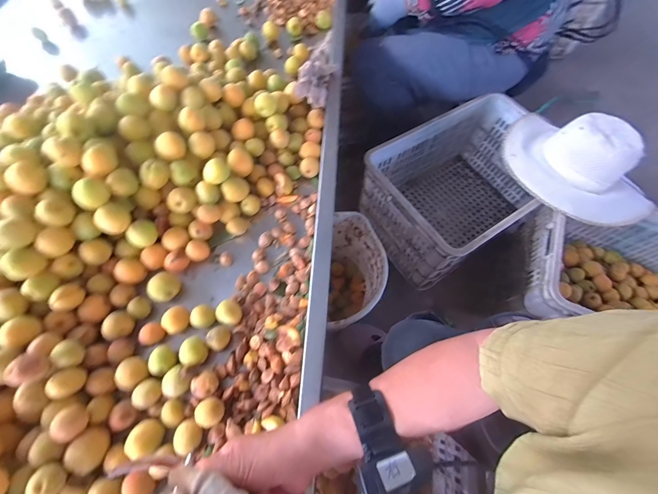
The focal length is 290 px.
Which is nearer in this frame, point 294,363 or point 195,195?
point 294,363

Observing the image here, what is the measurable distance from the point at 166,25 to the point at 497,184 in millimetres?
1180

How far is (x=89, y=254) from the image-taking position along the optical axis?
1.464 ft

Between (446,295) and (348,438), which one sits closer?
(348,438)

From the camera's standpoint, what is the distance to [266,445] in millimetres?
275

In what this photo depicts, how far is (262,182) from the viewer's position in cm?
54.4

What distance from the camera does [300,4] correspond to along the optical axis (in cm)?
81.5

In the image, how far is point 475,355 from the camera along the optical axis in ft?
0.953

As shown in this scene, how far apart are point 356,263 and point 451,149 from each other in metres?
0.626

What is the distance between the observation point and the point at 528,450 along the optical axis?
23.7 cm

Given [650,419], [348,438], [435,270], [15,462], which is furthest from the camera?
[435,270]

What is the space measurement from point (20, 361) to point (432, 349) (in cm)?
48.4

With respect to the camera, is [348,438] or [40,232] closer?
[348,438]

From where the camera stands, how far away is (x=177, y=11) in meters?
0.893

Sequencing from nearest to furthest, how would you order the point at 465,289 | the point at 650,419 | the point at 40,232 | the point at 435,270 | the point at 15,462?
the point at 650,419 < the point at 15,462 < the point at 40,232 < the point at 435,270 < the point at 465,289

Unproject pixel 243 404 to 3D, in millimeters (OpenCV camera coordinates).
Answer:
(-114, 212, 391)

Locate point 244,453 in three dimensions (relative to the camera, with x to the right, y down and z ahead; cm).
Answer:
(-7.9, 19.5, 27.5)

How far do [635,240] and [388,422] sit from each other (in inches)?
39.68

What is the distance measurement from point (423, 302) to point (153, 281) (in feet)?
2.367

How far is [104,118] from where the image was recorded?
19.08 inches

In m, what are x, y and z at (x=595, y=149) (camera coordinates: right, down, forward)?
(0.649, -0.236, 0.715)

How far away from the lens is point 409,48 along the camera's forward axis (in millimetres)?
816

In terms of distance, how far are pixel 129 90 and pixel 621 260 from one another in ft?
4.169
